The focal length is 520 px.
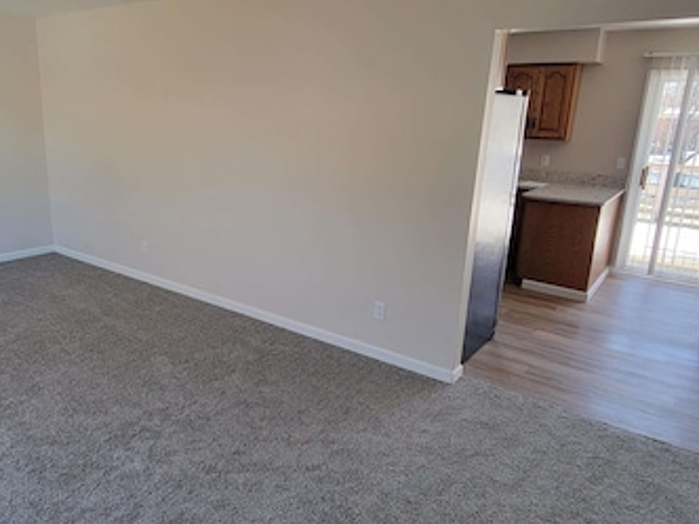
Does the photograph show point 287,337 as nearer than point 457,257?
No

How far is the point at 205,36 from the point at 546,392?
3.35m

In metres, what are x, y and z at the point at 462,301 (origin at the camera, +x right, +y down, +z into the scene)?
(0.63, 0.23, 3.25)

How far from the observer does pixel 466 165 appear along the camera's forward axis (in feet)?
10.0

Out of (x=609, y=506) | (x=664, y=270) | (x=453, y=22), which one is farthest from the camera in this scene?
(x=664, y=270)

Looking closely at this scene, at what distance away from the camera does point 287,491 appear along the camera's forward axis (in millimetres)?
2281

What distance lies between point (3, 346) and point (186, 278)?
5.09 feet

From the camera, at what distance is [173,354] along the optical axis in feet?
11.1

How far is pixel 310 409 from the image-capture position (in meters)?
2.93

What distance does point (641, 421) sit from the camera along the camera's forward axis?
315cm

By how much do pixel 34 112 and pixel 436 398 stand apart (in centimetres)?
476

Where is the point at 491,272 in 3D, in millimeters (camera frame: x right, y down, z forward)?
(944, 60, 3867)

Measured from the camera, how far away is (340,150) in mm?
3413

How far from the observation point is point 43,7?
13.7 ft

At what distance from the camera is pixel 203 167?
405cm

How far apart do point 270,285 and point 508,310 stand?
2102 millimetres

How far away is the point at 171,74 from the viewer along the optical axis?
3996 millimetres

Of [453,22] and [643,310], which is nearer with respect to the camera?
[453,22]

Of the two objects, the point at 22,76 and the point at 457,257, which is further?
the point at 22,76

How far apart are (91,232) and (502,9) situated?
166 inches

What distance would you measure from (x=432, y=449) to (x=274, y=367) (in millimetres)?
1123

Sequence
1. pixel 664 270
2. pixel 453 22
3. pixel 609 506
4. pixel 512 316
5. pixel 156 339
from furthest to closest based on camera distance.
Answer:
pixel 664 270, pixel 512 316, pixel 156 339, pixel 453 22, pixel 609 506

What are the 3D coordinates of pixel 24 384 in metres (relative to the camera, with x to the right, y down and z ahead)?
(-1.93, 0.72, 2.84)
